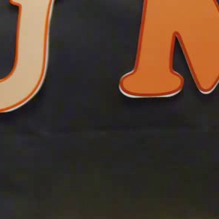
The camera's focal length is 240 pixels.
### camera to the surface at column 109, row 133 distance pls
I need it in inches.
18.0 inches

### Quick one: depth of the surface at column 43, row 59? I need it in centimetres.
42.7 centimetres

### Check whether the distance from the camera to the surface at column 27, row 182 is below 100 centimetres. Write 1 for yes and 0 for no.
1

